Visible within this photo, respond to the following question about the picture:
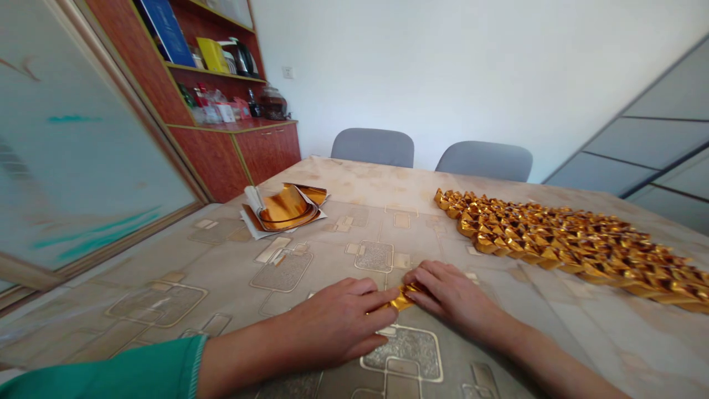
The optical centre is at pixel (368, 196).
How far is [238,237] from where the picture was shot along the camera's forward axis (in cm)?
32.7

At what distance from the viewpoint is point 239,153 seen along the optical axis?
1.10 meters

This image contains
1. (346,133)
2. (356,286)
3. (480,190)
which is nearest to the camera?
(356,286)

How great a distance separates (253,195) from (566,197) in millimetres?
1003

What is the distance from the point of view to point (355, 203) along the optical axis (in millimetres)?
472

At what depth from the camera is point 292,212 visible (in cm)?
36.4

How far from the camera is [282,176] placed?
0.57m

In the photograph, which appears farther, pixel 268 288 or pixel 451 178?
pixel 451 178

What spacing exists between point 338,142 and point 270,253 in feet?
2.40

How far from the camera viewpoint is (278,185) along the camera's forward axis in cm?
52.3

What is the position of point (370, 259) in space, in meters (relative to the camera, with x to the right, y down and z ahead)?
(0.004, 0.147, 0.309)

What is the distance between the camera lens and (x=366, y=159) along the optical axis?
34.60 inches

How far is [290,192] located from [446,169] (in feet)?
2.29

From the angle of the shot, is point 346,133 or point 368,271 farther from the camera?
point 346,133

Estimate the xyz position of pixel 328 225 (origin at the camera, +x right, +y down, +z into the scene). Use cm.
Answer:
(-8.6, 8.2, 38.0)

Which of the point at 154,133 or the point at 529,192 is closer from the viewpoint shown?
the point at 529,192

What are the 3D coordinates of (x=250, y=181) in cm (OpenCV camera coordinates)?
(-82.0, -14.2, 121.7)

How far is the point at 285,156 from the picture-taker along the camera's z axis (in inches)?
63.43

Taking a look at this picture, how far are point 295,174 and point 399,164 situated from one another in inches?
20.31

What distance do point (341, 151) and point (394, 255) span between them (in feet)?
2.36

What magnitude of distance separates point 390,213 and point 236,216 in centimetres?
34.9

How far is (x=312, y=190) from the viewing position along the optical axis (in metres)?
0.47

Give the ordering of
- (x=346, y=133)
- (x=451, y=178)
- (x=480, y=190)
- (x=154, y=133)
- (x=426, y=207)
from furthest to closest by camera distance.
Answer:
(x=154, y=133)
(x=346, y=133)
(x=451, y=178)
(x=480, y=190)
(x=426, y=207)
